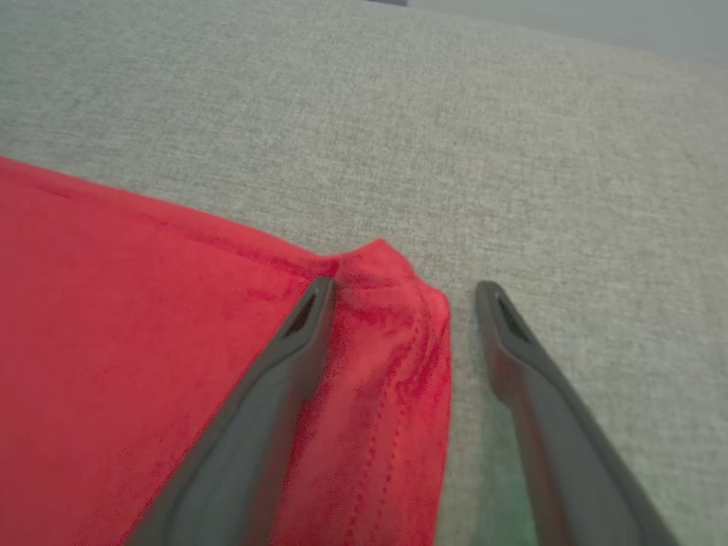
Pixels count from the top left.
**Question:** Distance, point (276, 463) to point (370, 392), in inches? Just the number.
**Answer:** 1.0

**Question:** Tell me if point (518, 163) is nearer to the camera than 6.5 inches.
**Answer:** Yes

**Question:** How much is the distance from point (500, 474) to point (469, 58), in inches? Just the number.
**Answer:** 6.3

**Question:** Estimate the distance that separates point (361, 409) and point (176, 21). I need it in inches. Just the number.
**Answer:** 7.1

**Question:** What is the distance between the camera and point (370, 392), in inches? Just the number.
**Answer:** 3.4

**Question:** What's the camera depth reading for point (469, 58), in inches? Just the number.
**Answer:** 6.1

